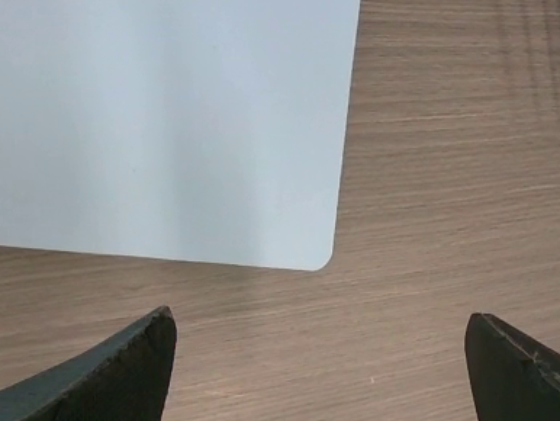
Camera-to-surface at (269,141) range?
31.3cm
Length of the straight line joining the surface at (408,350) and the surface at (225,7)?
22.1cm
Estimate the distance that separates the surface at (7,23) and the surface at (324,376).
24.2cm
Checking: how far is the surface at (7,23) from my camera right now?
28.5cm
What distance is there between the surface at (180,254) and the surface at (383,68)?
16.7cm
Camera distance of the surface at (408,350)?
34.1cm
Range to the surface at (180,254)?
30.0cm
